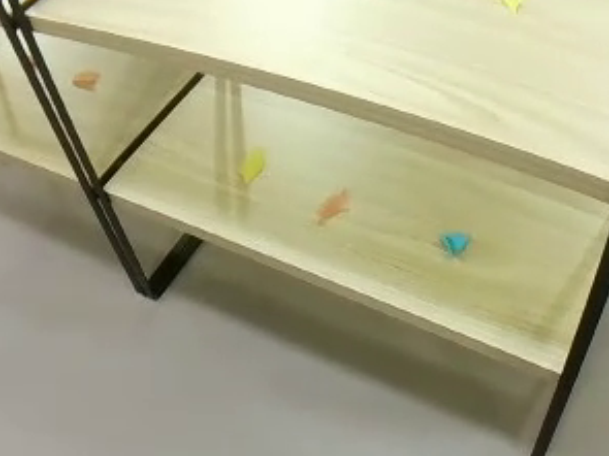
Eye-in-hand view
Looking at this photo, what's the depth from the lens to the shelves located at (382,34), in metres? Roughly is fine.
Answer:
Estimated at 0.41 metres.
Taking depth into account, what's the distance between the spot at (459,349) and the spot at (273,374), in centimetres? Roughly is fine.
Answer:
I'd say 17 centimetres.
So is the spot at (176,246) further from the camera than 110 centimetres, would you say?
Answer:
no
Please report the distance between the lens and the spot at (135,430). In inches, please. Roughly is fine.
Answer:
The spot at (135,430) sits about 25 inches away.
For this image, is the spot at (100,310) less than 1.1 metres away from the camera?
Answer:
yes
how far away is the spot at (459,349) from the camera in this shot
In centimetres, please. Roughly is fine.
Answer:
The spot at (459,349) sits about 66 centimetres away.
